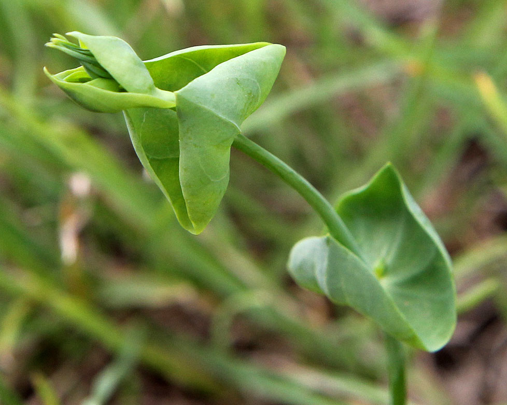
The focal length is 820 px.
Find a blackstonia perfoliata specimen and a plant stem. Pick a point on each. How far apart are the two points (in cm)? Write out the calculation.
Blackstonia perfoliata specimen: at (198, 178), depth ≈ 10.2 cm
Plant stem: at (300, 189), depth ≈ 11.1 cm
Gap in the image plane ≈ 1.3 cm
Depth gap = 11.1 - 10.2 = 0.9 cm
Straight-line distance = √(gap in the image plane² + depth gap²) = √(1.3² + 0.9²) = 1.6 cm
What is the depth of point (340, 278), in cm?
12.0
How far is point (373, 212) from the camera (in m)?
0.14
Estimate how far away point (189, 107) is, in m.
0.10
